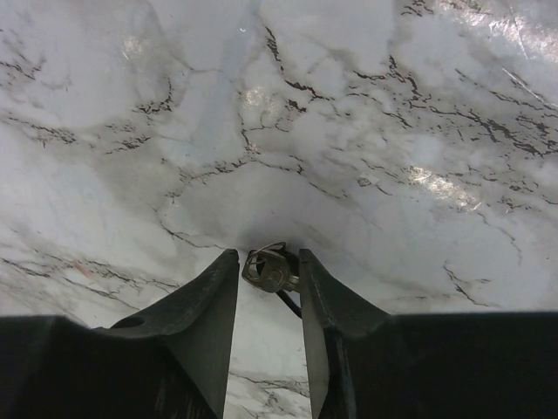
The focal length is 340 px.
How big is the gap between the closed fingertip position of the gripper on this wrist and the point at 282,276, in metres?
0.011

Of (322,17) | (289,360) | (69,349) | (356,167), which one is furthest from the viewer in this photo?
(289,360)

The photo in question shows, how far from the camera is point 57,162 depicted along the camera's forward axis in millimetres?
155

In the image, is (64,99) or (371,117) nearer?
(371,117)

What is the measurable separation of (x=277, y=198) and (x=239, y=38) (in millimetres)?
60

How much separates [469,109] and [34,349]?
0.400 ft

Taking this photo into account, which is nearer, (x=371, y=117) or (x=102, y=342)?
(x=102, y=342)

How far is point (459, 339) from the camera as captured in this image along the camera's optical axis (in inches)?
1.26

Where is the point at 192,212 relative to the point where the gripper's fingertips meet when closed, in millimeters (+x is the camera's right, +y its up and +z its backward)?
(-34, 19, -5)

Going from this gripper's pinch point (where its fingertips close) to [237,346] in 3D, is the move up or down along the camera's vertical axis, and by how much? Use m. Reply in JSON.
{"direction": "down", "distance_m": 0.059}

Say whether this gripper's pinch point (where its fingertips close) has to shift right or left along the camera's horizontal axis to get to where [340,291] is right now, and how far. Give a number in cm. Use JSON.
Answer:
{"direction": "right", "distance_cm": 2.2}

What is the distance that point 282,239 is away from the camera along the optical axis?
0.494 ft

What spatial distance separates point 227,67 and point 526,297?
0.487 feet

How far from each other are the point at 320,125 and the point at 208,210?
0.205ft

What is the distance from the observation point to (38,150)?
0.504ft

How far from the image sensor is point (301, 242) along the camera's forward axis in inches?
5.88

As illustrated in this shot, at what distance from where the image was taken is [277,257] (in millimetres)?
149

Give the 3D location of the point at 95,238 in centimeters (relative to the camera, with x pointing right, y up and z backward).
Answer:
(-9.6, -1.4, -17.6)

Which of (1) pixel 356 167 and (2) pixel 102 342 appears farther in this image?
(1) pixel 356 167

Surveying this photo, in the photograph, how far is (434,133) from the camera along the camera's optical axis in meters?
0.114

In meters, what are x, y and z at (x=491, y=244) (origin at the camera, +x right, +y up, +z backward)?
(0.081, -0.013, -0.131)

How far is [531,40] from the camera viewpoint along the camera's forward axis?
96mm

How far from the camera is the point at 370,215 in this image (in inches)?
5.33

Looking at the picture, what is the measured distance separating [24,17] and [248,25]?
0.276ft

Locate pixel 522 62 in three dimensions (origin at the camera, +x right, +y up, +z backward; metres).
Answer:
(0.071, 0.043, -0.099)

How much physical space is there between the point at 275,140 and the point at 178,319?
75mm

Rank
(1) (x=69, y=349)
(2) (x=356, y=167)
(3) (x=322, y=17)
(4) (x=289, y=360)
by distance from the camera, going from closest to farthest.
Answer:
(1) (x=69, y=349), (3) (x=322, y=17), (2) (x=356, y=167), (4) (x=289, y=360)
